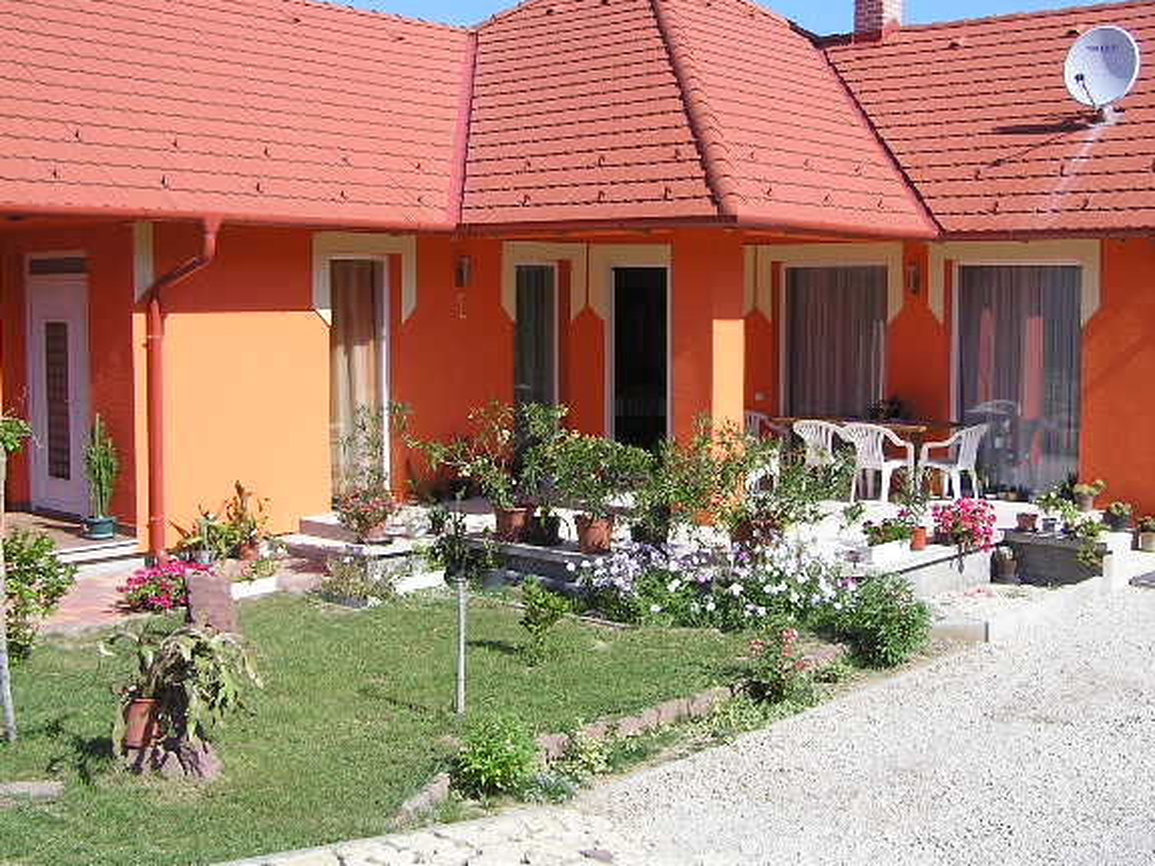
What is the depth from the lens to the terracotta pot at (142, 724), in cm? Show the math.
Edges: (143, 697), (139, 750)
Actual size across the view ≈ 25.3 cm
Apparent size = sqrt((143 - 139)^2 + (750 - 697)^2) = 53 px
Focal length ≈ 1410 px
Depth = focal length * actual size / apparent size = 1410 * 25.3 / 53 = 673.1 cm
